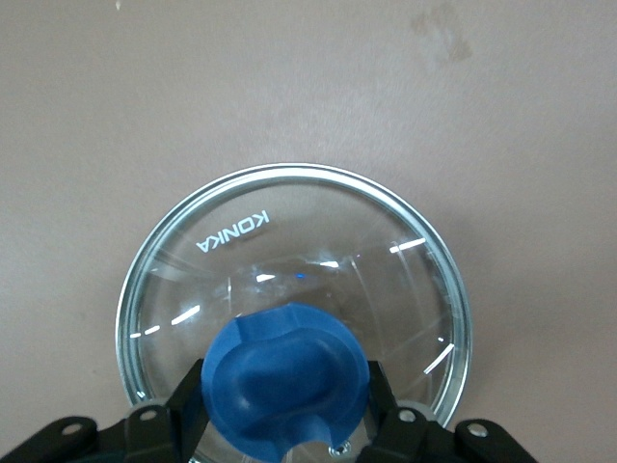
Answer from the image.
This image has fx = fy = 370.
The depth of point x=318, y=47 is 0.183 meters.
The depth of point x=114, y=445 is 0.103 meters.
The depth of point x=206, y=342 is 0.177 meters.
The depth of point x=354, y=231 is 0.174 meters.
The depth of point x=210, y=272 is 0.174 meters.
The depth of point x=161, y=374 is 0.177 meters.
